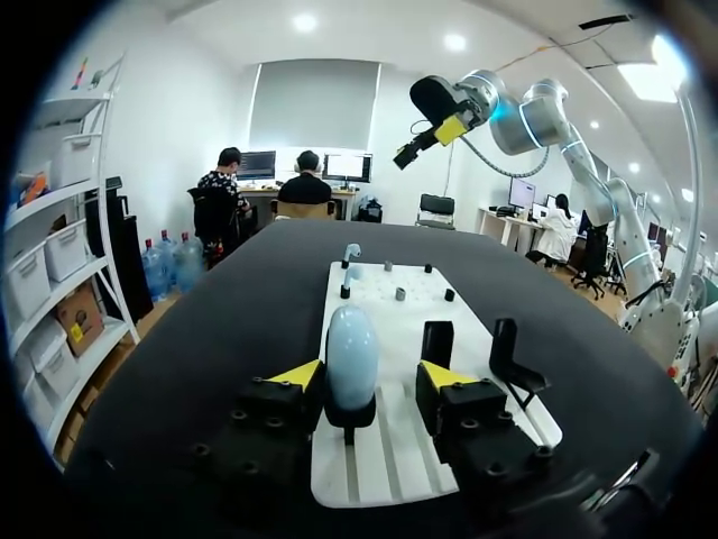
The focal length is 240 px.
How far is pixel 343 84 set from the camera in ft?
7.123

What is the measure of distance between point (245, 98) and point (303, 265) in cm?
319.9

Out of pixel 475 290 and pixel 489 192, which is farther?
pixel 489 192

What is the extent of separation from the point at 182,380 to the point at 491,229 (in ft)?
10.342

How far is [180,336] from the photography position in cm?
16.1

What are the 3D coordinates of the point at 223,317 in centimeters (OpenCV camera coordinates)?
(-14.7, 4.4, 20.2)

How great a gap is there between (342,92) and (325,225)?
2613mm

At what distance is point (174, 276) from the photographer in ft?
4.613

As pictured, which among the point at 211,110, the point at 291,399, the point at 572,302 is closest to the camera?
the point at 291,399

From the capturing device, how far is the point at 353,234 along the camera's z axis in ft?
1.758

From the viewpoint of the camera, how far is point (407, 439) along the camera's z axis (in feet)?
0.351

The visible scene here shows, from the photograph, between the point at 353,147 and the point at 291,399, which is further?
the point at 353,147

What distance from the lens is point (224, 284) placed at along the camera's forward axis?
261mm

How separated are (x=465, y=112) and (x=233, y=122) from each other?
320.7cm

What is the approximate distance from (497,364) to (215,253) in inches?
81.90

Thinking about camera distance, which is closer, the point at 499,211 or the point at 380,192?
the point at 499,211

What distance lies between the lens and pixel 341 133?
95.43 inches

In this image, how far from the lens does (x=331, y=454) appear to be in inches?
3.73

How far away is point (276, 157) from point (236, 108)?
99.2cm

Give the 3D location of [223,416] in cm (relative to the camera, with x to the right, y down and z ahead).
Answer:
(-9.3, 9.0, 10.8)

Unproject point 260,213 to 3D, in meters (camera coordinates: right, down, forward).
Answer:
(-1.155, -0.632, 2.249)

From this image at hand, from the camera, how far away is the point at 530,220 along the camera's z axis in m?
2.283

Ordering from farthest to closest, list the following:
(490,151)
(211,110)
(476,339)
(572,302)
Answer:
1. (490,151)
2. (211,110)
3. (572,302)
4. (476,339)
